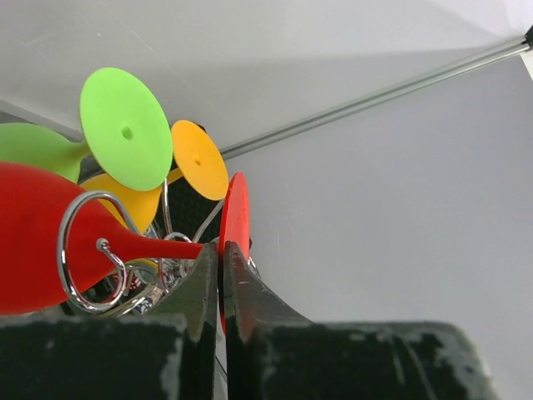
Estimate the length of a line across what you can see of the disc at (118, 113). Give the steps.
Physical size ~ 7.3 cm
Endpoints: (97, 70), (155, 187)
Apparent size = sqrt((155 - 97)**2 + (187 - 70)**2) = 131 px
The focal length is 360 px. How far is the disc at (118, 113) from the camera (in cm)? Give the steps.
Distance from the camera = focal length * physical size / apparent size = 360 * 7.3 / 131 = 20.1 cm
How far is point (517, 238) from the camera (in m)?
0.807
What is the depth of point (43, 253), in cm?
14.2
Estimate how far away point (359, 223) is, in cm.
92.3
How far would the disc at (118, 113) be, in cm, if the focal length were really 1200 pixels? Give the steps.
Distance from the camera = focal length * physical size / apparent size = 1200 * 7.3 / 131 = 66.9 cm
